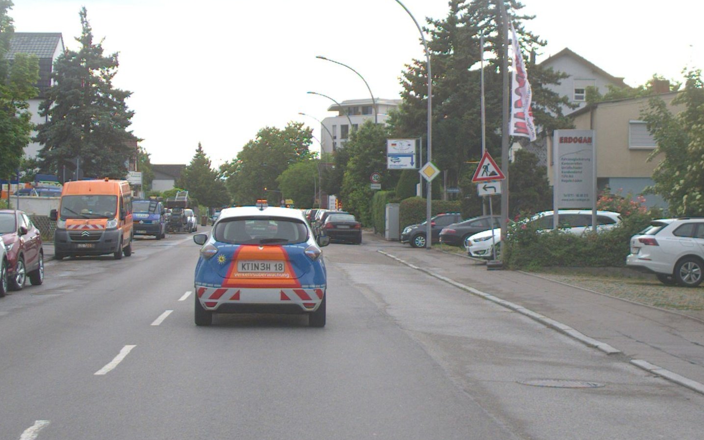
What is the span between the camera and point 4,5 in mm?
56169

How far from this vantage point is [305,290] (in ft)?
68.3

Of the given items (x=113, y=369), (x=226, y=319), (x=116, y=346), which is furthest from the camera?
(x=226, y=319)

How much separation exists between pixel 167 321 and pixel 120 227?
2918cm

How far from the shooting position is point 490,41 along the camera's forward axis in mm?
77163

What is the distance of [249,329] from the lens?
21040 millimetres

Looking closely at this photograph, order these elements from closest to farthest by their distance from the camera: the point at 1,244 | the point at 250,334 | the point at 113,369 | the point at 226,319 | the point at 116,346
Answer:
1. the point at 113,369
2. the point at 116,346
3. the point at 250,334
4. the point at 226,319
5. the point at 1,244

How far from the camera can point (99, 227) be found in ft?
168

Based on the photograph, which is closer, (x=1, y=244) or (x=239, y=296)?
(x=239, y=296)

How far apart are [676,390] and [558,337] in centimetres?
610

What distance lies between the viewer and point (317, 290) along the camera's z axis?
68.4 ft

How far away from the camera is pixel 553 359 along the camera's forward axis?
1849 centimetres

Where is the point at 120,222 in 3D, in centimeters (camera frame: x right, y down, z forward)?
(-708, 7, 5141)

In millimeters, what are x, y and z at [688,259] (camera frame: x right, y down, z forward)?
(6951, 802, 35124)

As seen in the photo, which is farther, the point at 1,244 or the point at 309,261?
the point at 1,244

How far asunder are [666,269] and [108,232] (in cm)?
2146

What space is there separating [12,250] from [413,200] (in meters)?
50.5

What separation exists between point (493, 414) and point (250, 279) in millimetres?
8171

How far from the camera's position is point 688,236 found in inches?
1389

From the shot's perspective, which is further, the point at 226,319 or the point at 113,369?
the point at 226,319

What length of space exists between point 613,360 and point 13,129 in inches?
1525

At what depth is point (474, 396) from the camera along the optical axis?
14283mm

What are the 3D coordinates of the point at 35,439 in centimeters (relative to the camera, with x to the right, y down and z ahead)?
(-211, 145, 1116)
